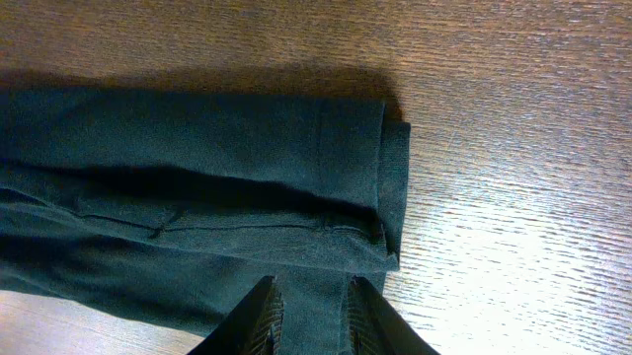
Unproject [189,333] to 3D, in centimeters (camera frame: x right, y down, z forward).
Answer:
(-8.1, 10.3, 20.8)

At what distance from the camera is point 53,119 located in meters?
0.152

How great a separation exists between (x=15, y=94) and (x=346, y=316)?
0.194 meters

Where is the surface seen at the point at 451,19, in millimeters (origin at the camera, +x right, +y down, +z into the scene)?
(46, -52, 106)

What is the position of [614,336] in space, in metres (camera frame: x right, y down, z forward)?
(0.129, 0.069, 0.136)

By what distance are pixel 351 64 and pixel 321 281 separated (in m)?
0.099

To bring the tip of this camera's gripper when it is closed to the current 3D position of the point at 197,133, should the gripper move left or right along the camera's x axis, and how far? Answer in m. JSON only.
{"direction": "left", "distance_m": 0.047}

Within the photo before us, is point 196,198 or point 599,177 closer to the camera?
point 599,177

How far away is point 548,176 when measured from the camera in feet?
0.385

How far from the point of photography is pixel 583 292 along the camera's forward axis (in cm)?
13.2

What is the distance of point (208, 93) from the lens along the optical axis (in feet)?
0.441

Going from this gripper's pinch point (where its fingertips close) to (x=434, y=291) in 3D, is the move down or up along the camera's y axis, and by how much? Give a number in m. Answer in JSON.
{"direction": "down", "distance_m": 0.019}

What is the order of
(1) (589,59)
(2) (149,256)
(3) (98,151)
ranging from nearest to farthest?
(1) (589,59), (3) (98,151), (2) (149,256)

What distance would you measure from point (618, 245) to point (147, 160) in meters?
0.194

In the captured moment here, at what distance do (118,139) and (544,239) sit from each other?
0.605 ft

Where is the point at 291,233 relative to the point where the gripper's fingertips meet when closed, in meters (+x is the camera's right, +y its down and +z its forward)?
(-0.009, -0.011, 0.041)

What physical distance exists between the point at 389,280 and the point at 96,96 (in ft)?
0.527

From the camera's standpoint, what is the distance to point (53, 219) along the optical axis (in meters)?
0.172

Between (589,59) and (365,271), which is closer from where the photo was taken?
(589,59)

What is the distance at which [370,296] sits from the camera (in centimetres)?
7.7

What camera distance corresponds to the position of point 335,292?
6.11 inches

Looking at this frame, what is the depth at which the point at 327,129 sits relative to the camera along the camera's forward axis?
12.1 centimetres

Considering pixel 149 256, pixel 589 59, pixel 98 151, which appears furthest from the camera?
pixel 149 256

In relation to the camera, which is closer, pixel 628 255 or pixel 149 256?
pixel 628 255

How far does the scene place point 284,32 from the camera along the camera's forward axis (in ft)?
0.393

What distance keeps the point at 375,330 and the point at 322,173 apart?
0.235ft

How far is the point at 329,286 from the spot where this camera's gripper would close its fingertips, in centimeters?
6.3
